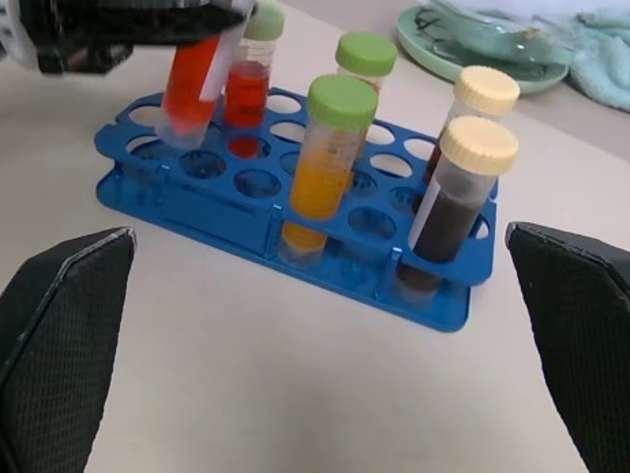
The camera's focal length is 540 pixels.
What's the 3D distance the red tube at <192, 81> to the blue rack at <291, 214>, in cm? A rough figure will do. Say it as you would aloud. nine centimetres
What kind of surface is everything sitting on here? A plain, pale tabletop
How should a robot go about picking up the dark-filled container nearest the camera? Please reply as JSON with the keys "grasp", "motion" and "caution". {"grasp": "close gently around the upper body, just below the cap", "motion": "lift straight up until it clears the holder", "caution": "keep it upright and avoid bumping its neighbours"}
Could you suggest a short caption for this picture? Sorting colourful capped tubes in a rack
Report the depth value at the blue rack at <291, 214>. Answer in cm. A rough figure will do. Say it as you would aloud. twenty-nine centimetres
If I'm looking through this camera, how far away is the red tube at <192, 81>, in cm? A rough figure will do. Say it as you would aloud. twenty-seven centimetres
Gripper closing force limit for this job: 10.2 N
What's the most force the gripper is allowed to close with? 10.2 N
